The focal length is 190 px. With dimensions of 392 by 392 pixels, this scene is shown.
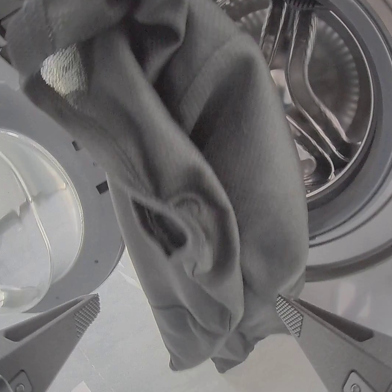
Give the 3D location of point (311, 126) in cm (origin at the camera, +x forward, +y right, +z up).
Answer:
(38.1, 26.1, 15.7)

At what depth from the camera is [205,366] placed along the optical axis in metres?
0.353

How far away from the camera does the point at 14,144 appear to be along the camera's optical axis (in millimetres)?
206

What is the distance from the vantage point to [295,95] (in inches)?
13.91

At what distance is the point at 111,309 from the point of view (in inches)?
22.21

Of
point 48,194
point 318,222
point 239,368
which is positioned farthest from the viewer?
point 239,368

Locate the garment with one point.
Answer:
(182, 140)

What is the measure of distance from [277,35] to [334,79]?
14.9 cm

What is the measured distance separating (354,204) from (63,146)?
37.2 cm

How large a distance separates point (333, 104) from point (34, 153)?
0.565 m

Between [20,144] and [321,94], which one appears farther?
[321,94]

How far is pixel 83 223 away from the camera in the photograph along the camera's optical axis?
28.8cm

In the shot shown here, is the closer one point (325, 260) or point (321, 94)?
point (325, 260)

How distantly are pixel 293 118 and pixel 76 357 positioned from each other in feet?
2.966

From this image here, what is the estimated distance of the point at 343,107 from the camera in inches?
13.10

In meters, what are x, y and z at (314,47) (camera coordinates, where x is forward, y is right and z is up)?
(0.291, 0.243, 0.299)

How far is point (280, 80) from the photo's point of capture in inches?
13.92

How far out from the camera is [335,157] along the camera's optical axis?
39.3 centimetres
